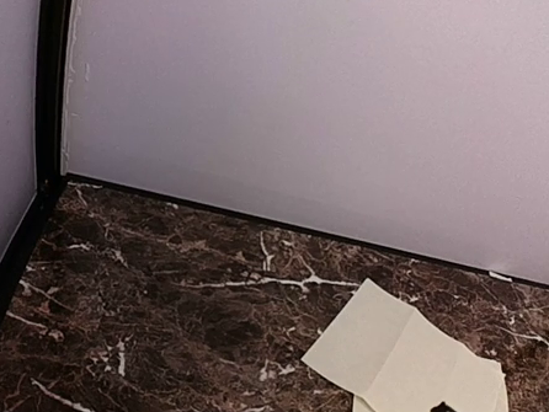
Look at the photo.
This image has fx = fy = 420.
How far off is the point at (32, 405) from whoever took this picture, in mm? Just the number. 307
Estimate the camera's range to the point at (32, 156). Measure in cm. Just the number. 49.5
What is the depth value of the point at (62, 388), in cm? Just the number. 33.2
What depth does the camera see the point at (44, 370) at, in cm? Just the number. 33.7
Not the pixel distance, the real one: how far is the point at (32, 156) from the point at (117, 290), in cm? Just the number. 22.6
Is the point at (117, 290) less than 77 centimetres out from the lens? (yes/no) yes
